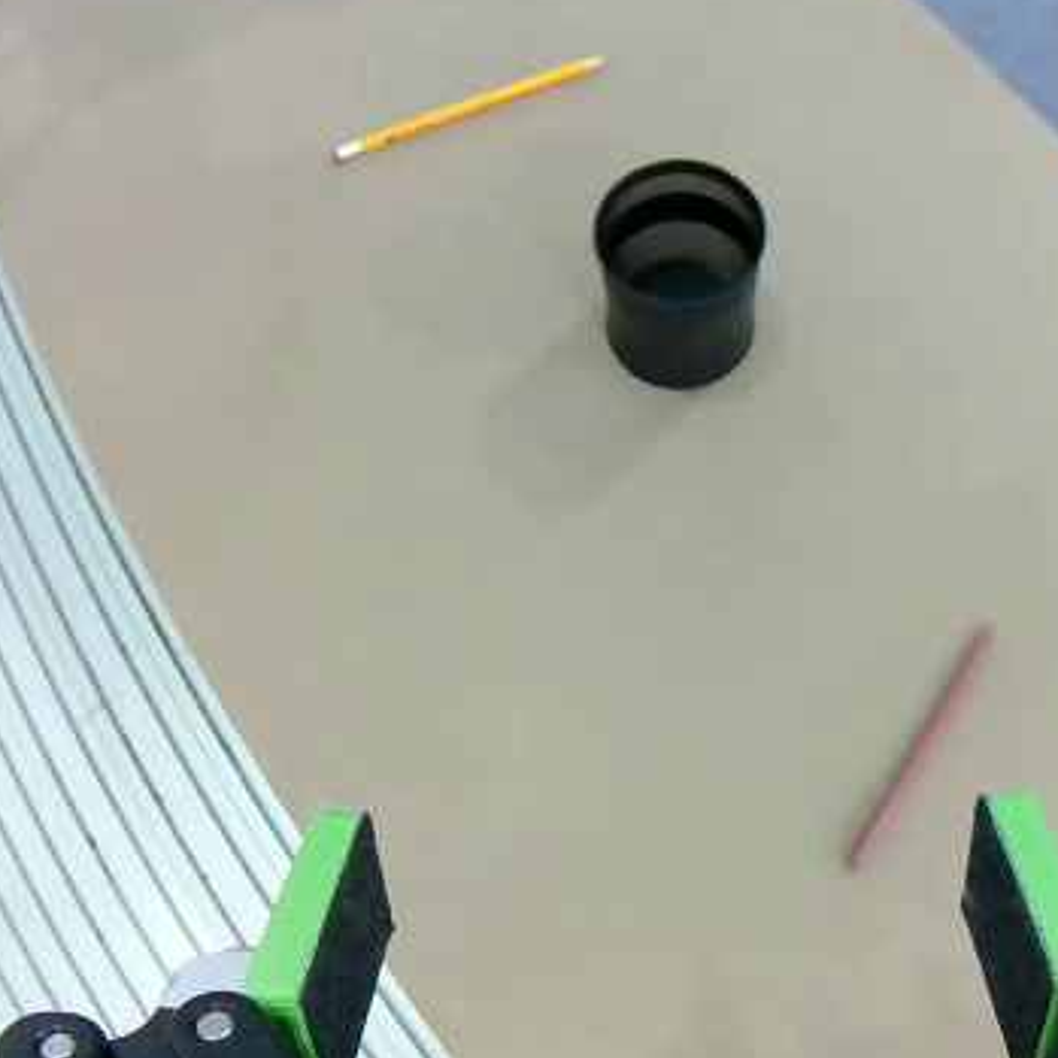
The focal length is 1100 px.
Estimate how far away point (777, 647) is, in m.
0.55
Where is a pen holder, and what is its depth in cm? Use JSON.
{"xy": [680, 231], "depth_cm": 56.6}
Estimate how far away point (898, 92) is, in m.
0.65
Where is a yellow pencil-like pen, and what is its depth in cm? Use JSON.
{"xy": [586, 65], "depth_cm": 65.8}
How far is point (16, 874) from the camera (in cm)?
65.0
